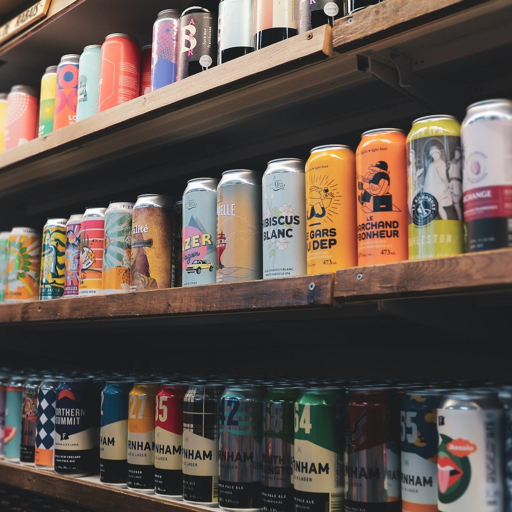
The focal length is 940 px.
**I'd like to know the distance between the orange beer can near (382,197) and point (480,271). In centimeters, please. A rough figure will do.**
18 centimetres

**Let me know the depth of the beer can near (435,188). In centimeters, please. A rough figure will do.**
104 centimetres

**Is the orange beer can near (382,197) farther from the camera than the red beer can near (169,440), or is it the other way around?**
the red beer can

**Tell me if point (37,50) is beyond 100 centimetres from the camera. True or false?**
true

